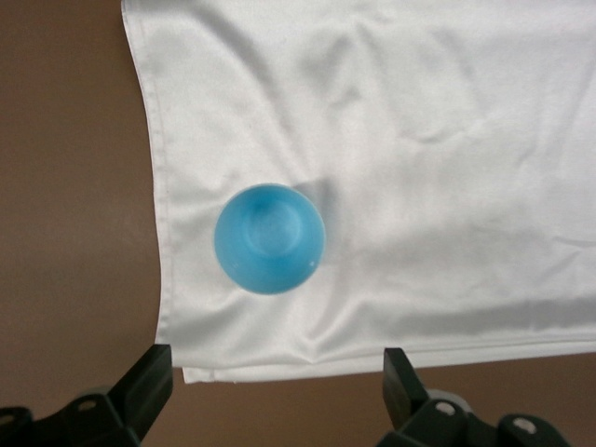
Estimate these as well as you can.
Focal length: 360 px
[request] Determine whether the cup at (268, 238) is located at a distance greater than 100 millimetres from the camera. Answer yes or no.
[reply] yes
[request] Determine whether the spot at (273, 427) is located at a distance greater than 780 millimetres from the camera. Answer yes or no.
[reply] no
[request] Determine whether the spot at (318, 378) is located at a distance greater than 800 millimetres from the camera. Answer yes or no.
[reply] no
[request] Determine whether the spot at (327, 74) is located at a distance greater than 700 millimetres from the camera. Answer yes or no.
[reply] no
